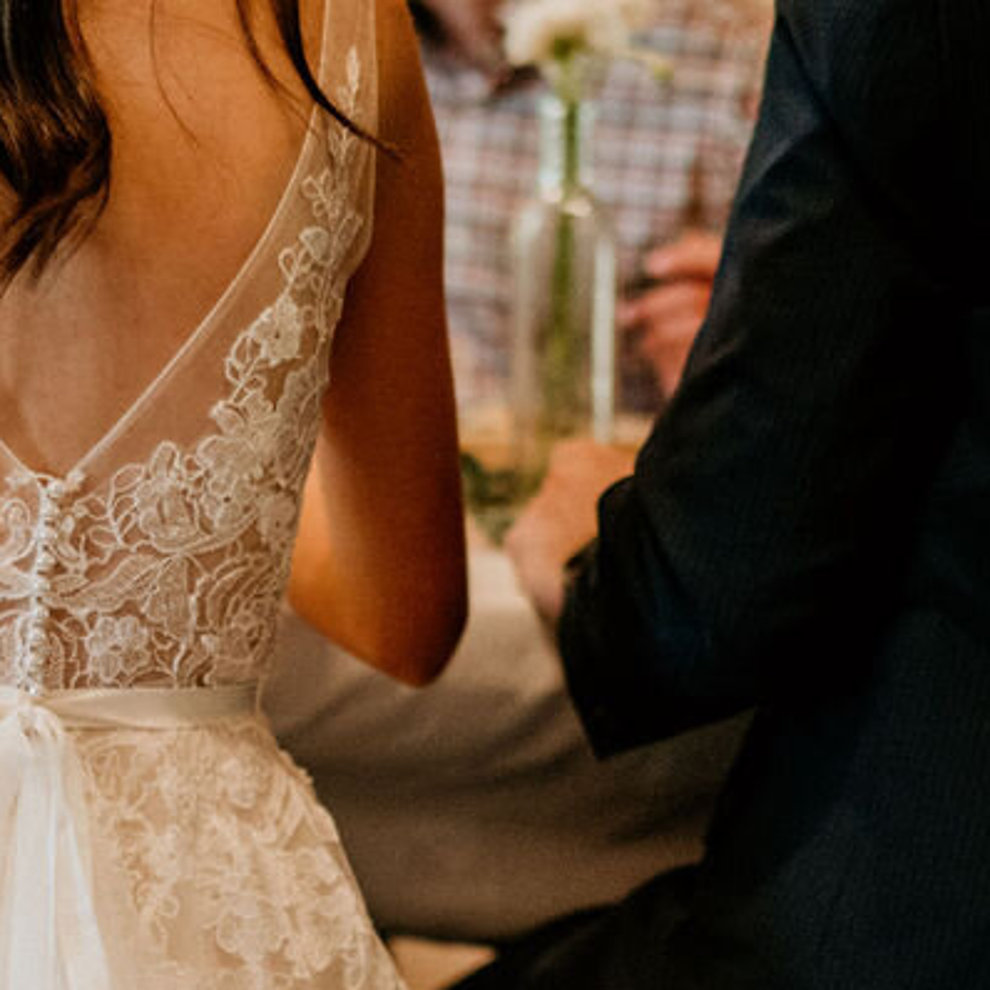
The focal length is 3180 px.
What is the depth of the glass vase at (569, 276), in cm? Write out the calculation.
Edges: (540, 89), (547, 457)
True size ≈ 27.8 cm
Apparent size = √((547 − 540)² + (457 − 89)²) = 368 px
Distance = focal length × true size ÷ apparent size = 3180 × 27.8 ÷ 368 = 240.2 cm
